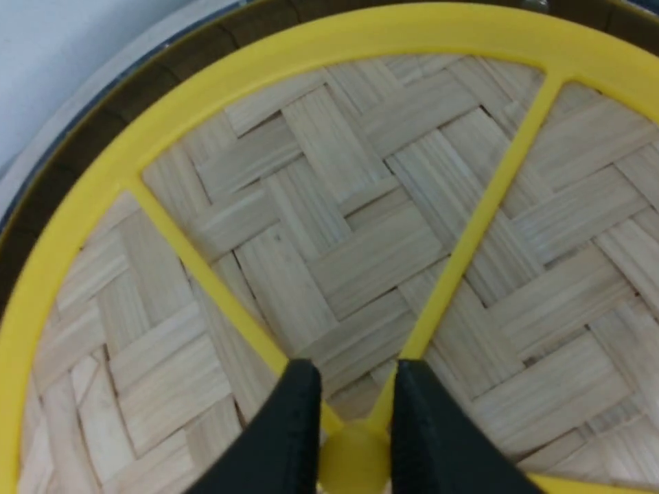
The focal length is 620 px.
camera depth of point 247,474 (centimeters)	7.8
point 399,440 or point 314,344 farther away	point 314,344
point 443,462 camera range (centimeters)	8.1
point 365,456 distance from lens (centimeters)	10.9
